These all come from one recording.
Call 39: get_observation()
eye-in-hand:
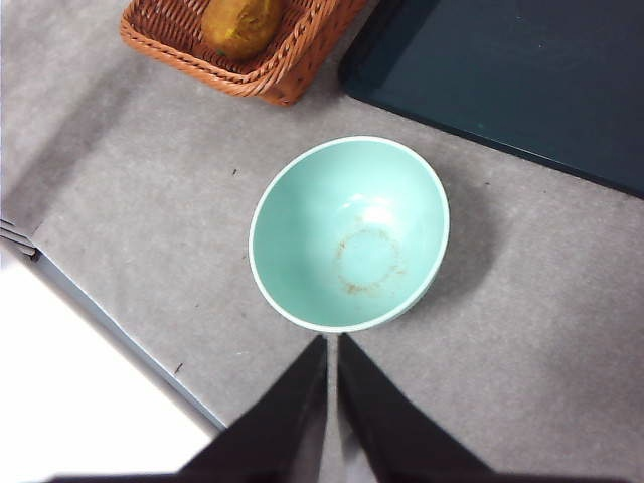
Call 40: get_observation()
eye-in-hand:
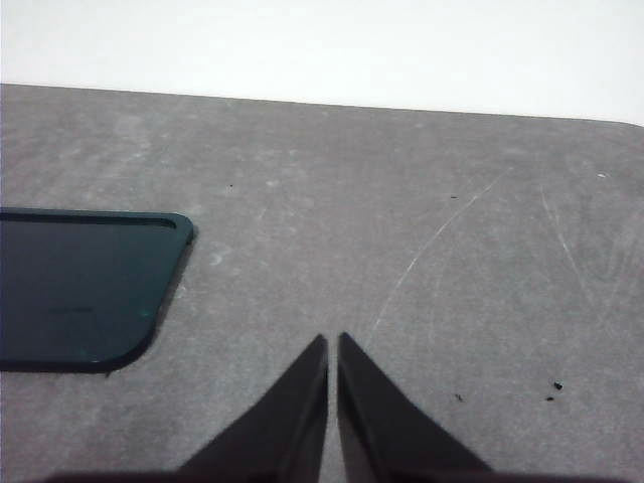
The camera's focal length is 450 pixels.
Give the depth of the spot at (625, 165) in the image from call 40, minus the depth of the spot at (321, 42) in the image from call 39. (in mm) 215 millimetres
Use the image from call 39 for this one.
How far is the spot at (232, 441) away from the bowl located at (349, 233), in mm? ~249 millimetres
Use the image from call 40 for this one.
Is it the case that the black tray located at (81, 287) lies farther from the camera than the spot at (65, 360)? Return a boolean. true
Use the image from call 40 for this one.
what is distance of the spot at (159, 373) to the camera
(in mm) ~254 millimetres
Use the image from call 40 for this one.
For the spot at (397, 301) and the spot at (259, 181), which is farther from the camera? the spot at (259, 181)
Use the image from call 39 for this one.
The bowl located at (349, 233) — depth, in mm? ~318 millimetres
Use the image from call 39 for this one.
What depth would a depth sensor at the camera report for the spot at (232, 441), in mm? ~74 millimetres
